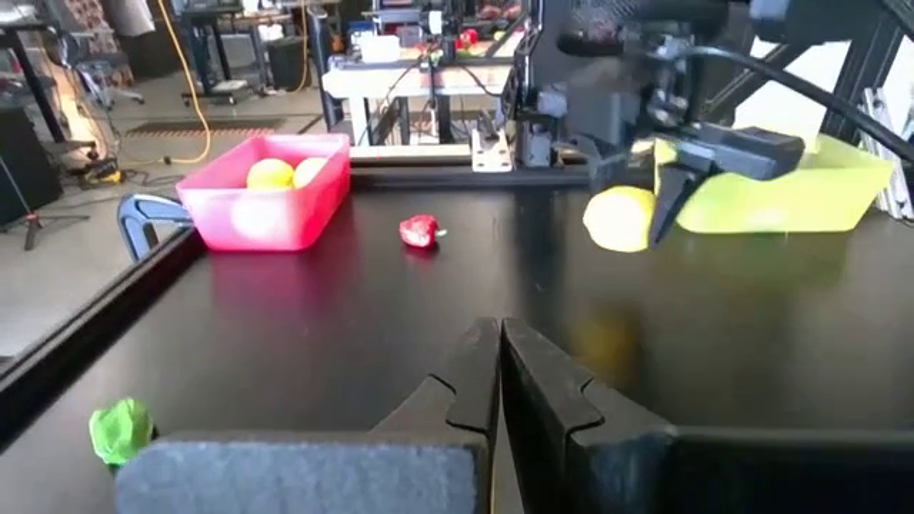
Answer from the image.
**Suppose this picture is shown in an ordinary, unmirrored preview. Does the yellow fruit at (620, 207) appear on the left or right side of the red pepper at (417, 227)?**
Right.

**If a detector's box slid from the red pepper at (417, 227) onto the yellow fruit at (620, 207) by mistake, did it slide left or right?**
Right.

